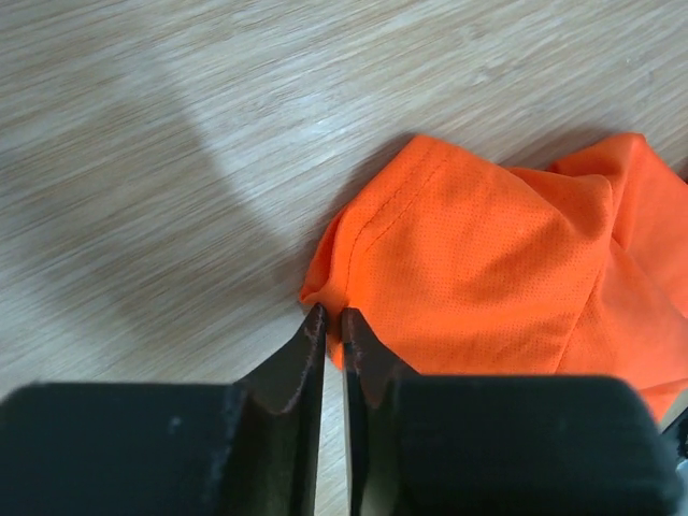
Find the distance between the spot at [366, 28] and the camera. I need it in millimetres. 129 mm, roughly.
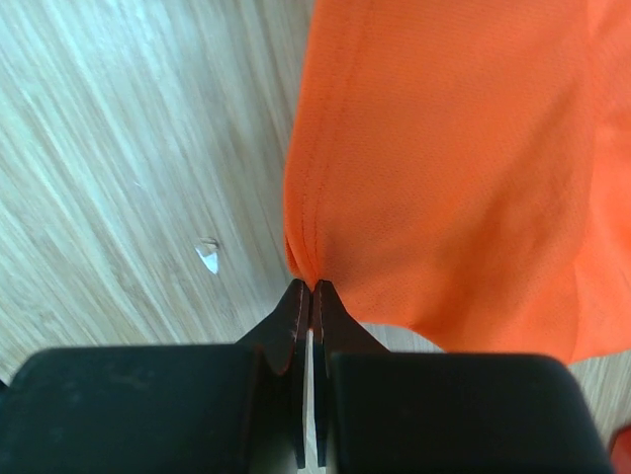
Find the distance between the spot at [506, 25] and the camera. I need it in millimetres. 110 mm, roughly.
